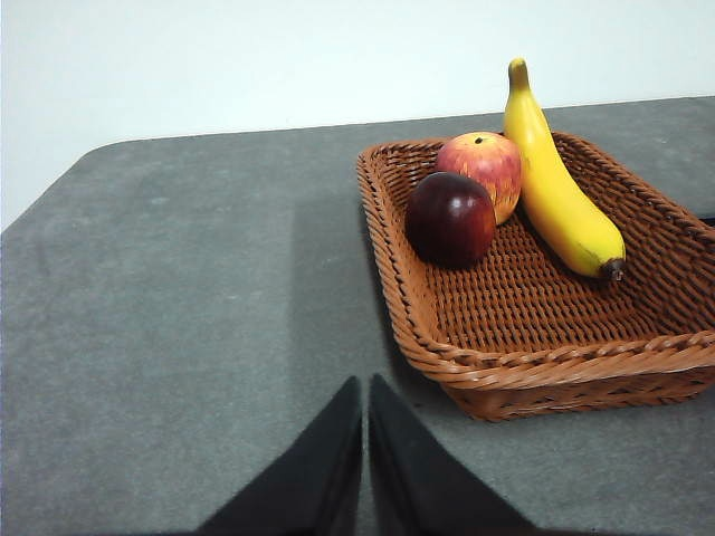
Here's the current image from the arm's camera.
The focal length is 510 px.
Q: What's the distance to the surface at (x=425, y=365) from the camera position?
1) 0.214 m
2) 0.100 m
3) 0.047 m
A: 1
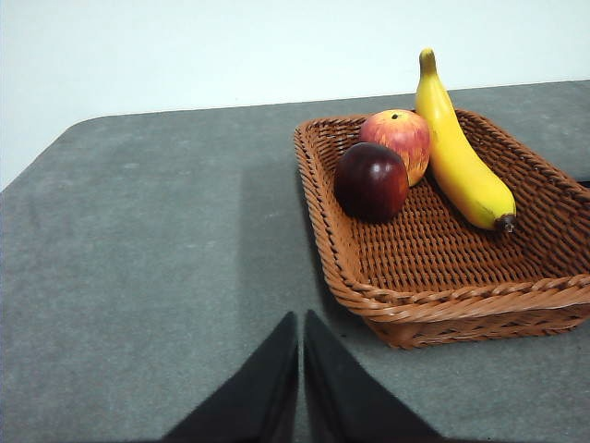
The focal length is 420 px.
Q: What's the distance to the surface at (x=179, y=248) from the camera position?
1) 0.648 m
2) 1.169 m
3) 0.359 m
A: 3
